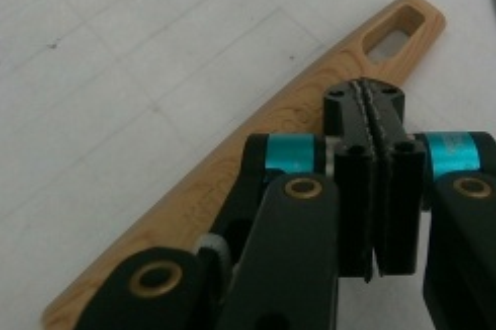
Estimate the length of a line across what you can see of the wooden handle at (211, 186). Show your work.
Real size ≈ 12.6 cm
Opposite edges: (42, 320), (435, 11)
Apparent size = √((435 - 42)² + (320 - 11)²) = 500 px
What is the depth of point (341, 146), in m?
0.075
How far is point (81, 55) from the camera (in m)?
0.132
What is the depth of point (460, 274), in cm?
6.0
